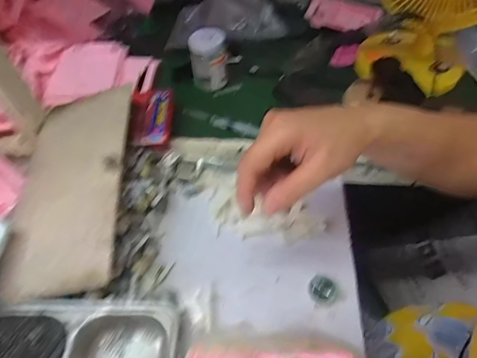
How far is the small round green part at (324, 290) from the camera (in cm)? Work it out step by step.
Opposite edges: (308, 288), (336, 288)
Real span ≈ 3.3 cm
Span in the image = 336 − 308 = 28 px
Focal length ≈ 320 px
Distance from the camera = focal length × real span ÷ span in the image = 320 × 3.3 ÷ 28 = 37.7 cm
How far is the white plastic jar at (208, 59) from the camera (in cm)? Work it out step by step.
Opposite edges: (205, 27), (211, 91)
Real span ≈ 12.2 cm
Span in the image = √((211 − 205)² + (91 − 27)²) = 64 px
Distance from the camera = focal length × real span ÷ span in the image = 320 × 12.2 ÷ 64 = 61.0 cm
